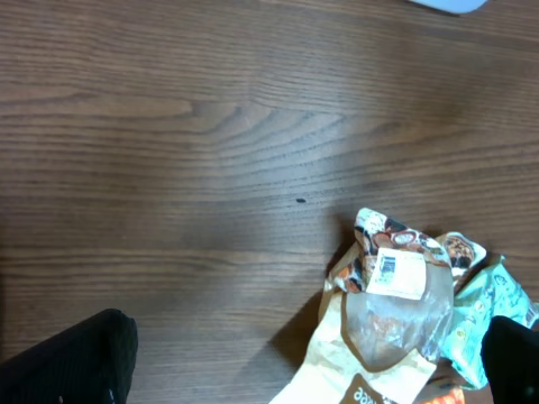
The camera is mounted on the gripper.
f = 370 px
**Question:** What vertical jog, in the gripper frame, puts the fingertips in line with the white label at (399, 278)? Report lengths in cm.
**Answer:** Move the gripper 11.0 centimetres down.

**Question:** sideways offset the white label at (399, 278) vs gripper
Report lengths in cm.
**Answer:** 7.4 centimetres right, roughly.

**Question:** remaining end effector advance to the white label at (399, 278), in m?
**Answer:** 0.164 metres.

